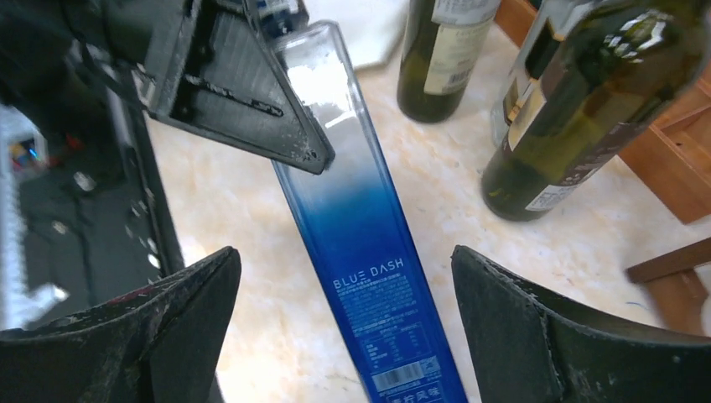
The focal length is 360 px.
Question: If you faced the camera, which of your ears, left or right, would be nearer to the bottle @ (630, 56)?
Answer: left

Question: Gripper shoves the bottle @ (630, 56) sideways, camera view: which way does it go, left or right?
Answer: right

